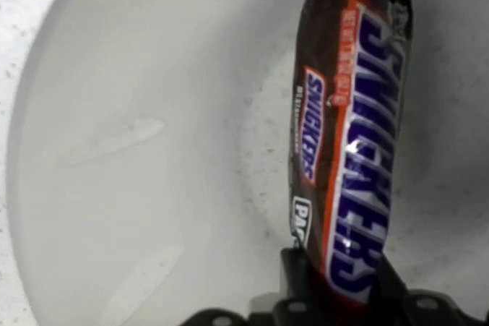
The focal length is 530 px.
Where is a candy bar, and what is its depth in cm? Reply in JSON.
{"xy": [355, 137], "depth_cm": 13.5}
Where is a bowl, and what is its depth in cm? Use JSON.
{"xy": [81, 182], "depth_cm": 15.0}
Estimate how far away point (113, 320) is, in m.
0.176
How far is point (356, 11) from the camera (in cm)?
13.1
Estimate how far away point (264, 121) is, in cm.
20.0
